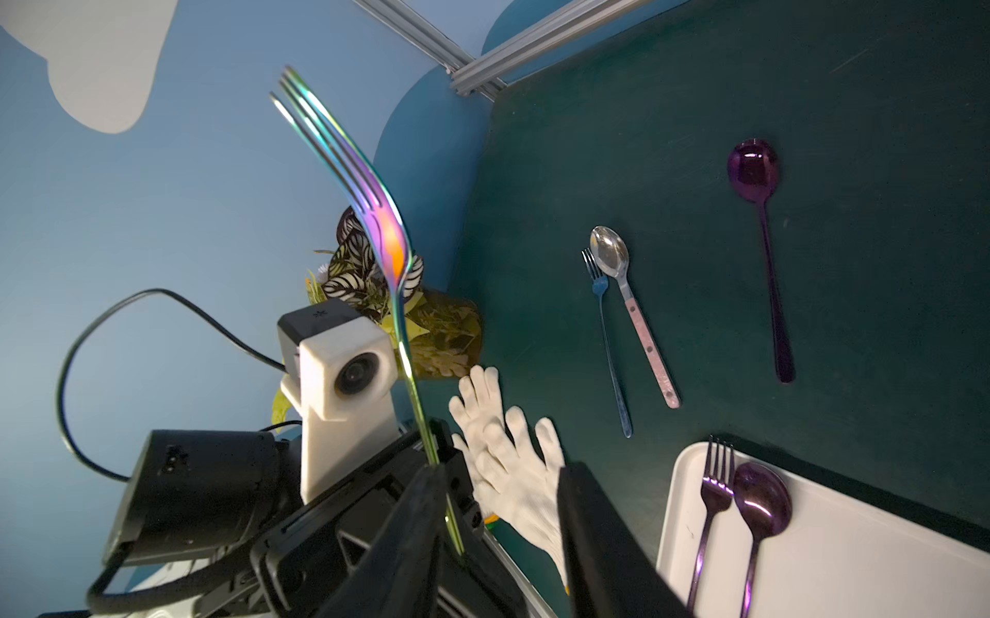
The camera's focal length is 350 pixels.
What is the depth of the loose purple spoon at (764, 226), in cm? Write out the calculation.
Actual size: about 20.6 cm
Edges: (747, 140), (795, 376)
Size in the image = sqrt((795 - 747)^2 + (376 - 140)^2) = 241 px
Distance from the camera = focal length * actual size / size in the image = 350 * 20.6 / 241 = 29.9 cm
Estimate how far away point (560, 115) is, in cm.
58.4
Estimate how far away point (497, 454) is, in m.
0.51
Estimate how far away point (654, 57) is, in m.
0.46
